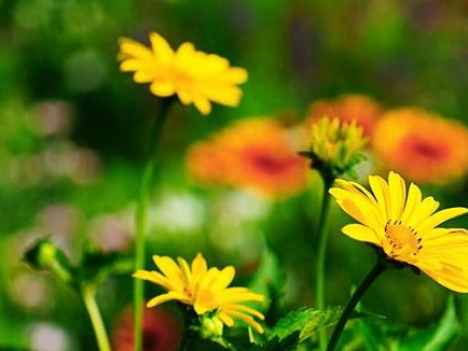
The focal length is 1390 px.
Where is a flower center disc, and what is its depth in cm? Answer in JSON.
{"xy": [400, 241], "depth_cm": 48.2}
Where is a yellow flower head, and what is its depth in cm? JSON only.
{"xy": [413, 230], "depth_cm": 49.0}
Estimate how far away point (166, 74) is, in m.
0.598
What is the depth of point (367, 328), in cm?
57.9
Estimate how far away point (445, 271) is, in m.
0.476
